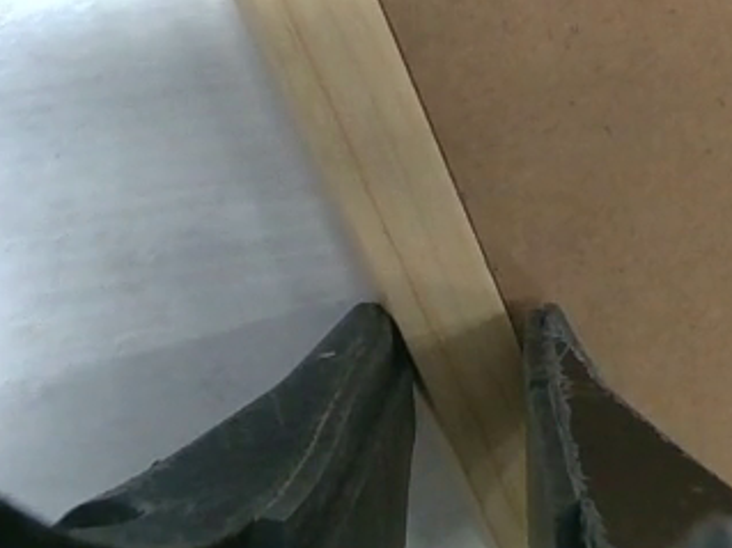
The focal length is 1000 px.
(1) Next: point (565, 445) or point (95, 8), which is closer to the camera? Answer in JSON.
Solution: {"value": "point (565, 445)"}
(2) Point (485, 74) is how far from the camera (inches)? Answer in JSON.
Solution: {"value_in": 5.8}
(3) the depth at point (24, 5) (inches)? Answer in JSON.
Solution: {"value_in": 5.2}
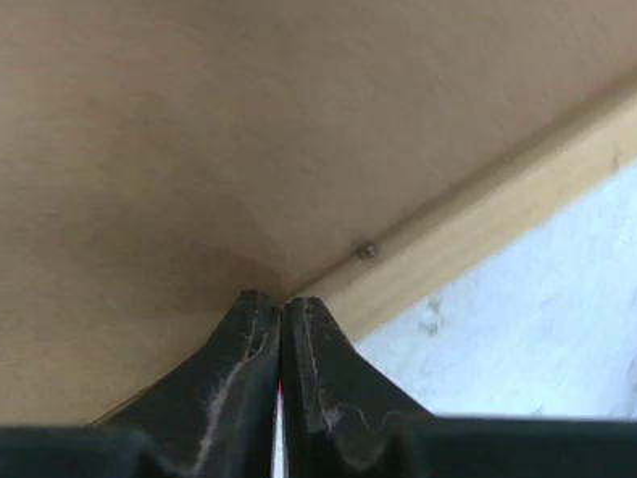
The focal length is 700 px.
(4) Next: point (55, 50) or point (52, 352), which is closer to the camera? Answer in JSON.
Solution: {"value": "point (55, 50)"}
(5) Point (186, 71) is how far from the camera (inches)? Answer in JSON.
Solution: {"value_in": 5.1}
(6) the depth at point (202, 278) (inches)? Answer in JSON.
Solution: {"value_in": 6.0}
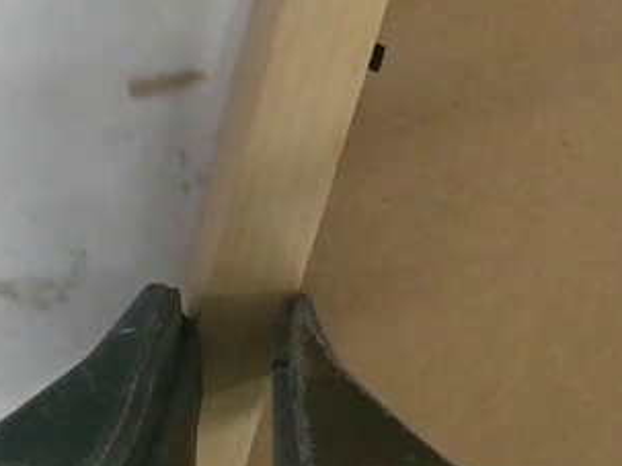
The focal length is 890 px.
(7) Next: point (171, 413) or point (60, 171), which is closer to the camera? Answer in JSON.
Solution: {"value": "point (171, 413)"}
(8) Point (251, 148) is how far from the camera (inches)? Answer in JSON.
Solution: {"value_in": 5.3}
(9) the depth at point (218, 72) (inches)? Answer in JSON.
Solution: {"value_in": 5.5}
